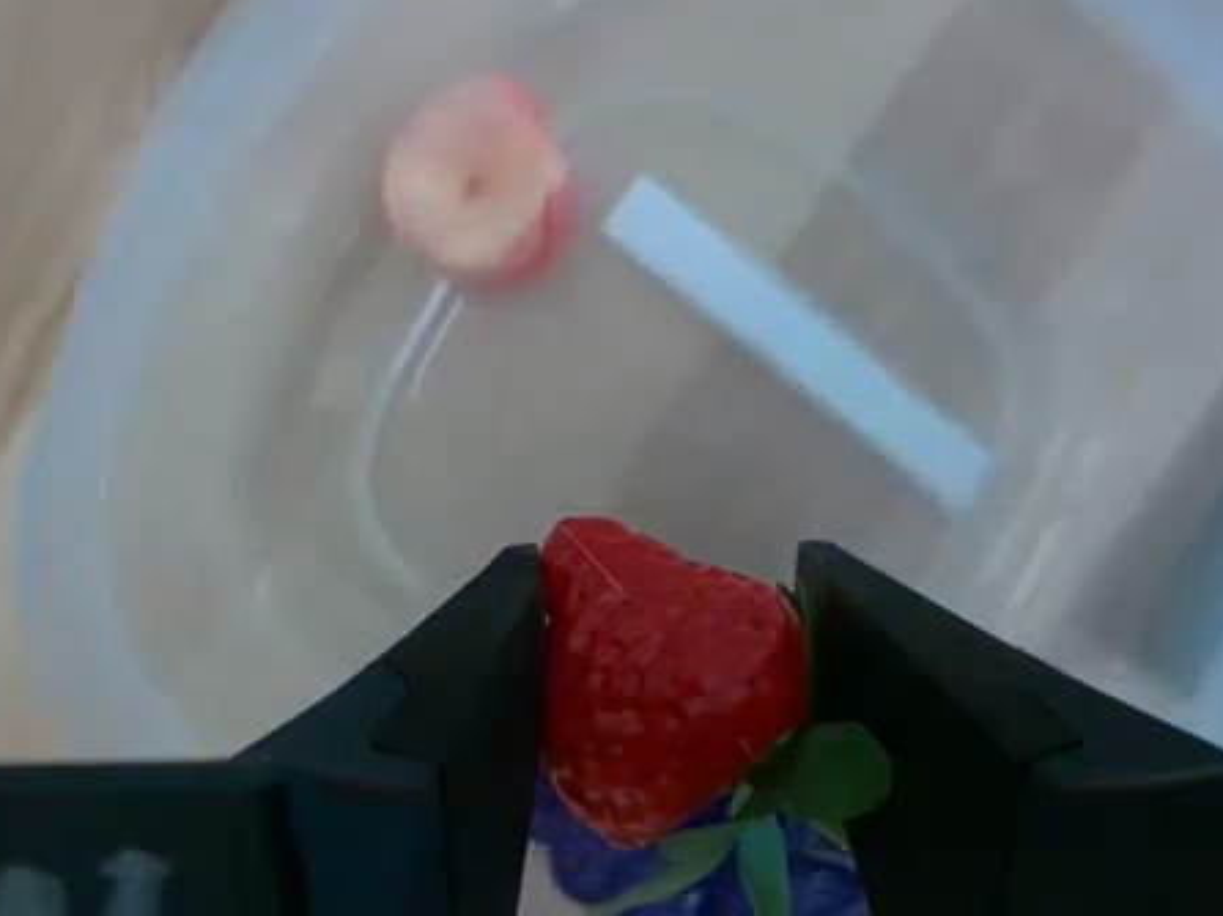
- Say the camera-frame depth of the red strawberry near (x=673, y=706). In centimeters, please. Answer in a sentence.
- The camera is separated from the red strawberry near (x=673, y=706) by 8.5 centimeters.
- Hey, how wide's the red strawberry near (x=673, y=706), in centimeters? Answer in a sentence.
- The true width of the red strawberry near (x=673, y=706) is 2.6 centimeters.
